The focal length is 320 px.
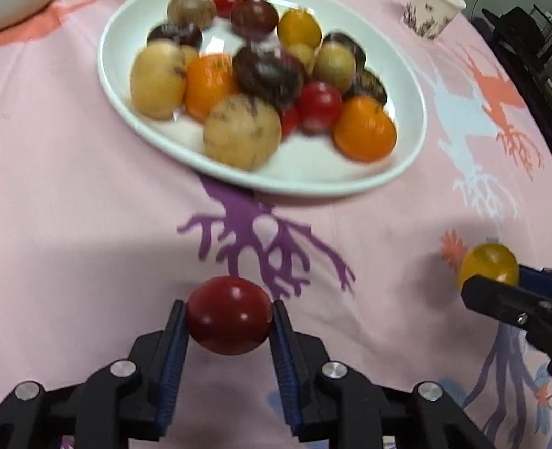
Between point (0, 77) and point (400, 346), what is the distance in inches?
14.19

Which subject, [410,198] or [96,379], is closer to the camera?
[96,379]

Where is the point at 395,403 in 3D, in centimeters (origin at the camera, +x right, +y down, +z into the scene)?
(3.4, 4.7, 7.3)

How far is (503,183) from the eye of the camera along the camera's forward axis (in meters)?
0.281

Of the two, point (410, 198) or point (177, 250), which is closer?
point (177, 250)

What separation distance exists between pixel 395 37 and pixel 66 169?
0.373 metres

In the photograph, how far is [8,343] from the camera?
119 millimetres

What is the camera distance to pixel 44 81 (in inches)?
7.13

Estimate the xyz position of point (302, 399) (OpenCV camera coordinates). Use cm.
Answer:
(0.8, 4.4, 7.3)

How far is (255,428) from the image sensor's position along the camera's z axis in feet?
0.477

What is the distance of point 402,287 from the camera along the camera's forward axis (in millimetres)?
202

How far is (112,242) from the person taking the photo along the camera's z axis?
0.160 metres

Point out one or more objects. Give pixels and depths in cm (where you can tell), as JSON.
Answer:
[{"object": "yellow fruit", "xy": [488, 265], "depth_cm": 14.7}, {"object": "dark red fruit", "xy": [228, 321], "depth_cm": 10.6}, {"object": "round table", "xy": [16, 207], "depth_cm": 14.6}, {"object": "paper cup", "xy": [431, 6], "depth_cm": 29.4}, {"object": "white oval plate", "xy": [359, 177]}]

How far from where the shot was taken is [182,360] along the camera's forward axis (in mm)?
96

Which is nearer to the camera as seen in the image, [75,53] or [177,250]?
[177,250]

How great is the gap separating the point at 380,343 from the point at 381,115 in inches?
5.61

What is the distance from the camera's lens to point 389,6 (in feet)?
1.187

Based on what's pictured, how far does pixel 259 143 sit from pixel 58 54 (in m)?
0.195
